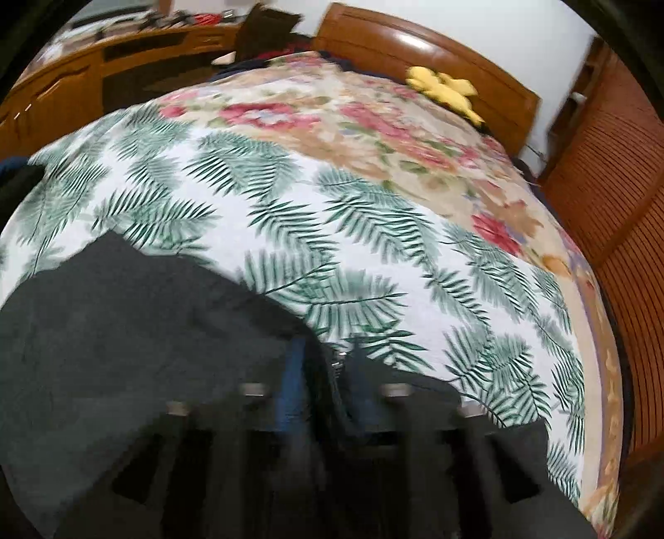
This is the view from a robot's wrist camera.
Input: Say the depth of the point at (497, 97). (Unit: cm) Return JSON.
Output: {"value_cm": 88.9}
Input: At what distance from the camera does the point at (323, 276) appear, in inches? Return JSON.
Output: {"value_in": 8.9}
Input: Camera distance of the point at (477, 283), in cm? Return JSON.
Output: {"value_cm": 27.6}
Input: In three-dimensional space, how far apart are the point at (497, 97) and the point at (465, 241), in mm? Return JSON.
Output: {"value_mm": 1324}
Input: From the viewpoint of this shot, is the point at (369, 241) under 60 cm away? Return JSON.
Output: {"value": true}
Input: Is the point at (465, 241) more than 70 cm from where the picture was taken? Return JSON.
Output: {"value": false}
